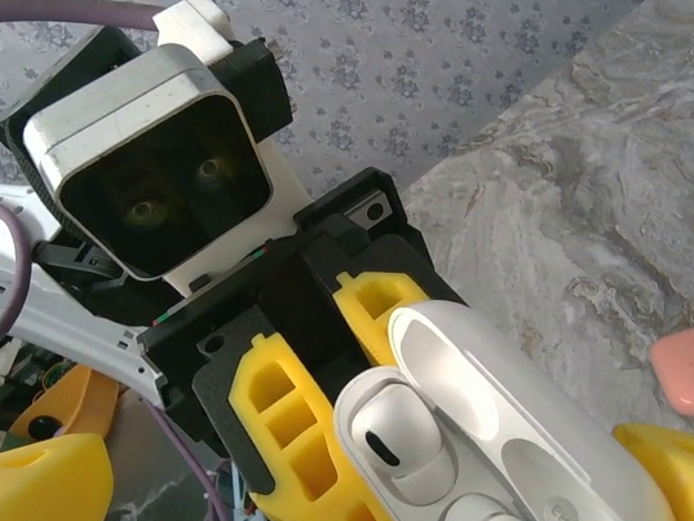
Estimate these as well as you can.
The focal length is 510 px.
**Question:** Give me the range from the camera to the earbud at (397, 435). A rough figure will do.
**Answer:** The depth is 9 cm.

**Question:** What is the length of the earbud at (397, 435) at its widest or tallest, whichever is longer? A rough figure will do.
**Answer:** I make the earbud at (397, 435) about 2 cm.

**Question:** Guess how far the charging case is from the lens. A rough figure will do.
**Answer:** Its depth is about 8 cm.

